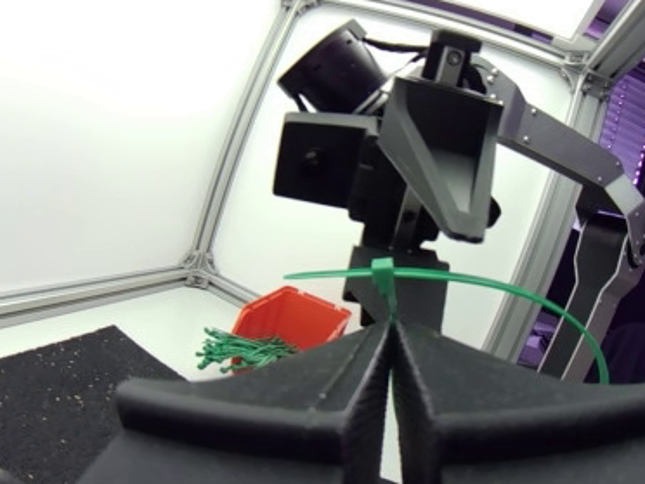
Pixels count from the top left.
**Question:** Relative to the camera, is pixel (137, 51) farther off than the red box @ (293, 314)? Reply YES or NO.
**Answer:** NO

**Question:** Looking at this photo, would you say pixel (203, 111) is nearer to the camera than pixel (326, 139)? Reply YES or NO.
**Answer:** NO

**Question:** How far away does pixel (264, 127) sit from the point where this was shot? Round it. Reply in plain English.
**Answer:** In camera coordinates, pixel (264, 127) has a depth of 36 in.

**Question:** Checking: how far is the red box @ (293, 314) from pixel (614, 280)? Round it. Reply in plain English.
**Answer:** The 3D distance between the red box @ (293, 314) and pixel (614, 280) comes to 23 in.

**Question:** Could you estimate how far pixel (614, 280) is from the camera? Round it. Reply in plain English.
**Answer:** Pixel (614, 280) lies at roughly 12 in from the camera.

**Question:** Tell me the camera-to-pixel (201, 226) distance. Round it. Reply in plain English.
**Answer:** Pixel (201, 226) sits 37 in from the camera.

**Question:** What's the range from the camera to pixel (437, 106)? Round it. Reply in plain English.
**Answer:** The range from the camera to pixel (437, 106) is 6 in.

